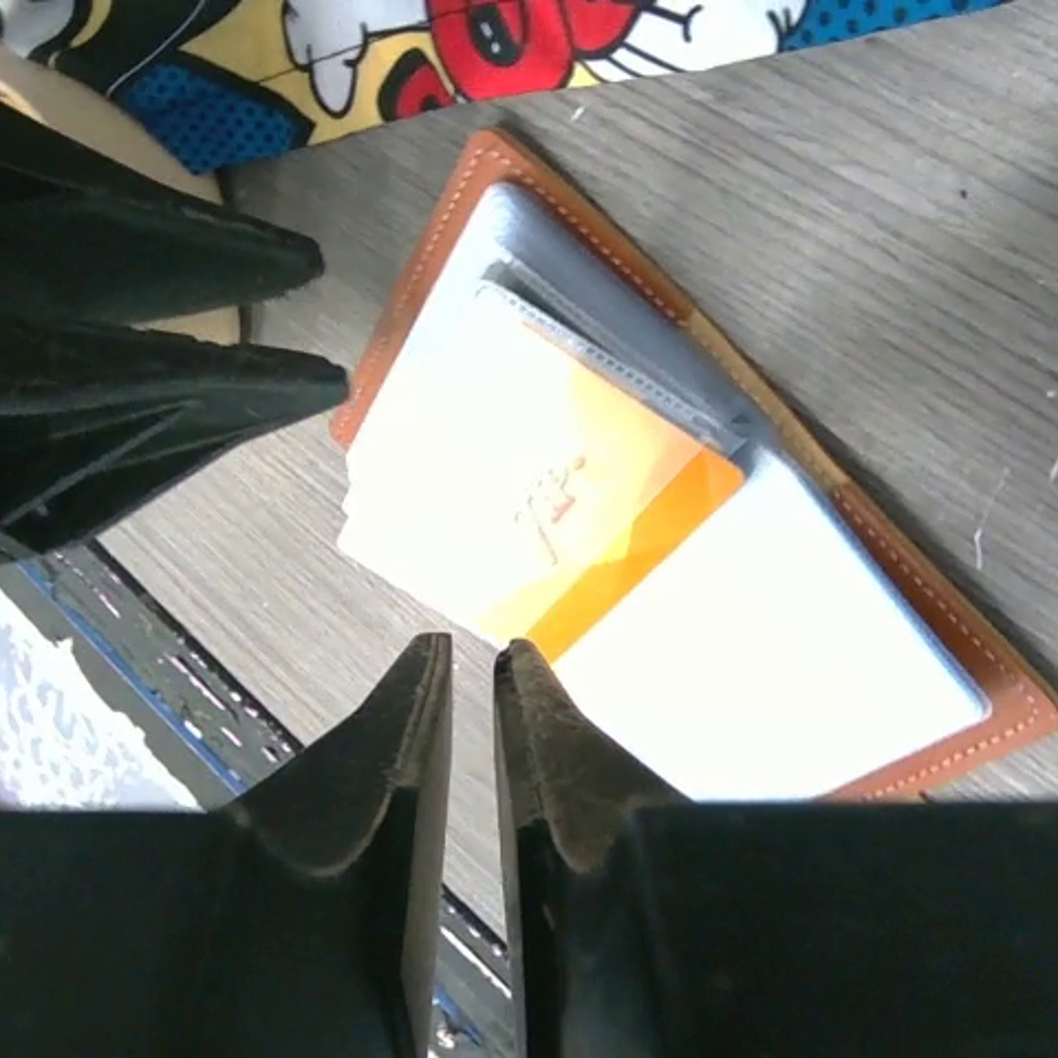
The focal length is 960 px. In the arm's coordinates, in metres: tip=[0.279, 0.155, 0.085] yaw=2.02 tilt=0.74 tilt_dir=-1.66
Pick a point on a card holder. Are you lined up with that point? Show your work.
Card holder: at (494, 164)
Where the gripper would land if it went straight down: (659, 512)
Gap right in the picture ≈ -0.047 m
Gap up in the picture ≈ 0.061 m
Picture right, in the arm's axes = (cos(yaw), sin(yaw)) = (cos(2.02), sin(2.02)) = (-0.434, 0.901)
Picture up, in the arm's axes = (-sin(yaw), cos(yaw)) = (-0.901, -0.434)
Move = gap right × picture right + gap up × picture up = -0.047 × (-0.434, 0.901) + 0.061 × (-0.901, -0.434) = (-0.035, -0.069) m
Goal = tip + move = (0.279, 0.155) + (-0.035, -0.069) = (0.244, 0.086) m
Length of the move = √((-0.035)² + (-0.069)²) = 0.077 m
Lined up (within 0.02 m)? 0.077 ≥ 0.02, so no
